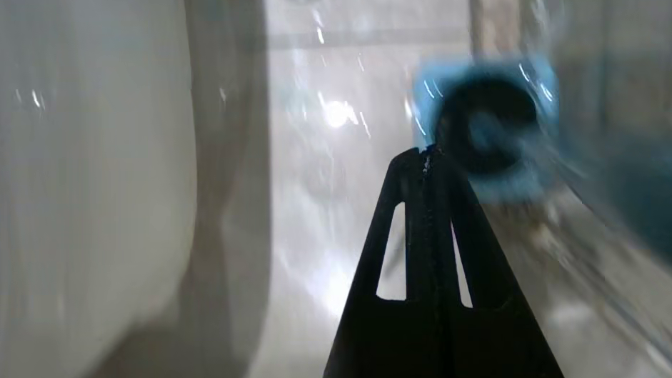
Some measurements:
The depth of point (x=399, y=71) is 470 mm.
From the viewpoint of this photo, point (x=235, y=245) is 534 mm away.
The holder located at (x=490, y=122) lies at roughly 311 mm from the camera.
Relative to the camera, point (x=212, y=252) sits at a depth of 540 mm.
